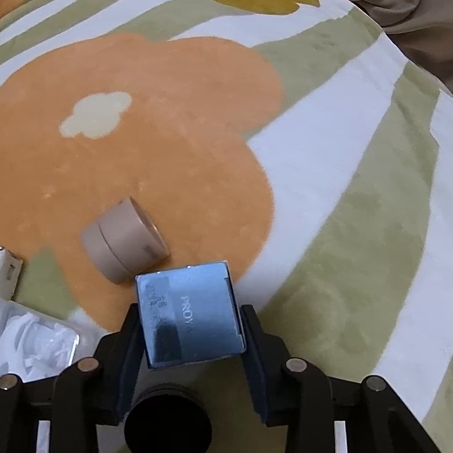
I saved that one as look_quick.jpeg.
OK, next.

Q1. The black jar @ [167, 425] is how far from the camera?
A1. Close to 0.090 metres.

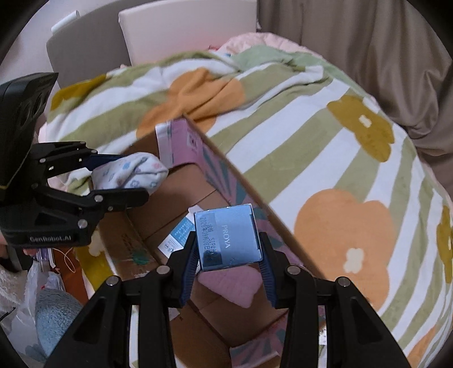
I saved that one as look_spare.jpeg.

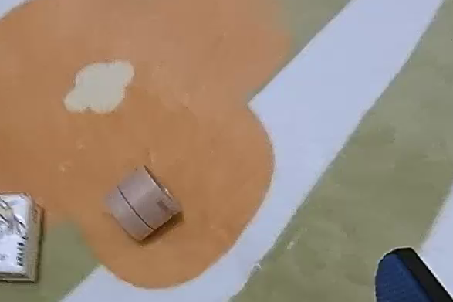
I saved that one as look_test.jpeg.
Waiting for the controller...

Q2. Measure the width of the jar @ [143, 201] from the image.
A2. 0.034 metres

